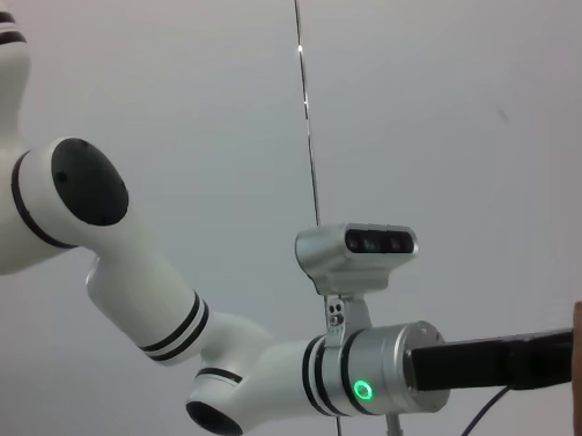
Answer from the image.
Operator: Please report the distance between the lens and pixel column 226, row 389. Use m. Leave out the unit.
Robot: 0.548
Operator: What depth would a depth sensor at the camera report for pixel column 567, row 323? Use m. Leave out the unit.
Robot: 0.842
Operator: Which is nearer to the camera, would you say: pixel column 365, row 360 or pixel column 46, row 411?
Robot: pixel column 365, row 360
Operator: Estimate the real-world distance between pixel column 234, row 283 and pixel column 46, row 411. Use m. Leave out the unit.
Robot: 0.253
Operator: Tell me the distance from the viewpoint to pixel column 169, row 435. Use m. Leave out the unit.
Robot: 0.790
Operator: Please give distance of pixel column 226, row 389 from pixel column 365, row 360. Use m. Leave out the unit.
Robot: 0.129
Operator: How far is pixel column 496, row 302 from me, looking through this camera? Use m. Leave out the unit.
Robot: 0.840
